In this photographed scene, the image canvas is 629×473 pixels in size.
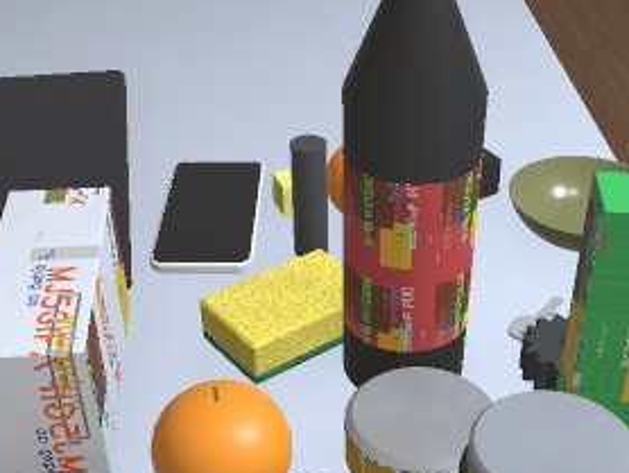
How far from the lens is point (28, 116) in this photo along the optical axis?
2.982 ft

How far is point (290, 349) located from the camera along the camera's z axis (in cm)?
62.3

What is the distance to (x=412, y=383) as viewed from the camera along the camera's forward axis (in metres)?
0.564

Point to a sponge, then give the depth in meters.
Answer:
(277,315), 0.627 meters

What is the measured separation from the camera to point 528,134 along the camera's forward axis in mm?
898

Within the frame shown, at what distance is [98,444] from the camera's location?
54.1 centimetres

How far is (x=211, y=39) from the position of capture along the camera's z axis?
3.556ft

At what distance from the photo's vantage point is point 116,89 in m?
0.954

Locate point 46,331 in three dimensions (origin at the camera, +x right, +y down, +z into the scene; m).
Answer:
(-0.136, 0.049, 0.520)

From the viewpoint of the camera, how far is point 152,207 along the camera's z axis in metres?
0.801

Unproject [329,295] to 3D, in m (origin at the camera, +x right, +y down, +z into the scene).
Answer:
(0.009, 0.038, 0.644)

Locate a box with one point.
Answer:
(48,338)
